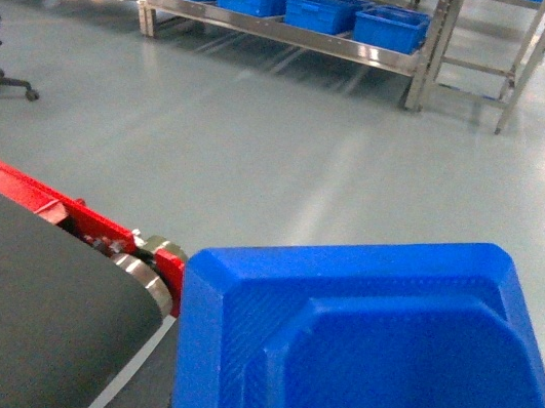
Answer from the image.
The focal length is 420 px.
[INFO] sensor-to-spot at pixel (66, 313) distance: 362 mm
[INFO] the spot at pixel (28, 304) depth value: 363 mm
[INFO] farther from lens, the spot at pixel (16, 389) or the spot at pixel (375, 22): The spot at pixel (375, 22)
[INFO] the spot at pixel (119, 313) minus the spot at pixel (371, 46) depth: -1910 mm
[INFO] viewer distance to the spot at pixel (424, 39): 2426 mm
